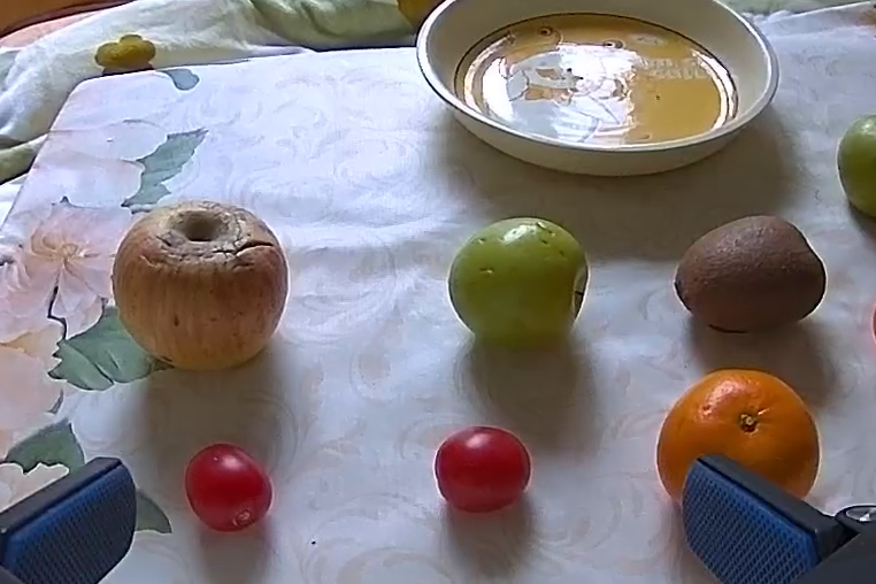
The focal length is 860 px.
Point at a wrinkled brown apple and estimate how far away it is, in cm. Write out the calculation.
Position in the image: (200, 284)
Opposite edges: (112, 285), (287, 285)
Apparent size = 287 - 112 = 175 px
Physical size ≈ 6.9 cm
Depth = focal length * physical size / apparent size = 860 * 6.9 / 175 = 33.9 cm
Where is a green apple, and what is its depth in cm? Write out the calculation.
Position in the image: (516, 281)
Opposite edges: (448, 273), (584, 292)
Apparent size = sqrt((584 - 448)^2 + (292 - 273)^2) = 137 px
Physical size ≈ 5.3 cm
Depth = focal length * physical size / apparent size = 860 * 5.3 / 137 = 33.3 cm
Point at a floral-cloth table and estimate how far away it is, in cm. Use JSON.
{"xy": [365, 181], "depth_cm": 43.3}
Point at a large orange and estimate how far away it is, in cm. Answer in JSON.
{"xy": [738, 430], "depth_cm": 26.3}
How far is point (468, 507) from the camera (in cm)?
28.8
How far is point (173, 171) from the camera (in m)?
0.452
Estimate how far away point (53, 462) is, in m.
0.323
